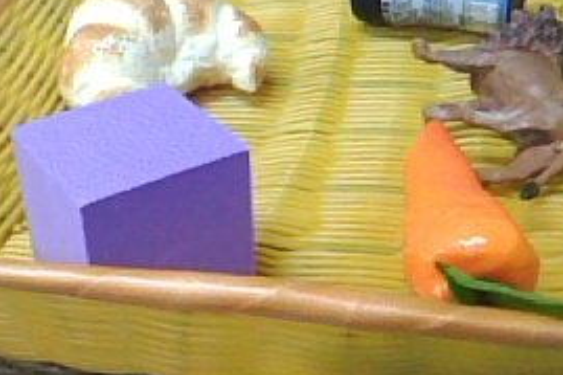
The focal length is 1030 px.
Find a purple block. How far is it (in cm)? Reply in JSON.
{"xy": [134, 177], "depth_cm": 31.5}
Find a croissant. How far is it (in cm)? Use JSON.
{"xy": [134, 34], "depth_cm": 45.3}
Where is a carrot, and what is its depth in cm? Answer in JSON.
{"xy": [461, 227], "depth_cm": 32.0}
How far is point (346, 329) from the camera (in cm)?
27.2
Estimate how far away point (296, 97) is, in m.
0.486
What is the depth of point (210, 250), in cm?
33.6
